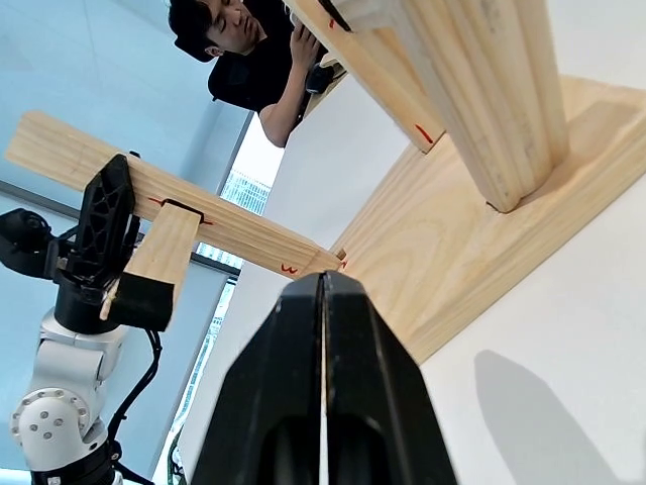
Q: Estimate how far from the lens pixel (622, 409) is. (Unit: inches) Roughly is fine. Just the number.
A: 4
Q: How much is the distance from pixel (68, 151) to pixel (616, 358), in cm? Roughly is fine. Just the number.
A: 31
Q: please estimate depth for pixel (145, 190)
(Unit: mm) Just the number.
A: 210
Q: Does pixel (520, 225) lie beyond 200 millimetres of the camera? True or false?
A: false
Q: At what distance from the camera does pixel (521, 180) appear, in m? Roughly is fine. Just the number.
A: 0.14
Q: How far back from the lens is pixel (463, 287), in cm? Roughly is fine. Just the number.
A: 16
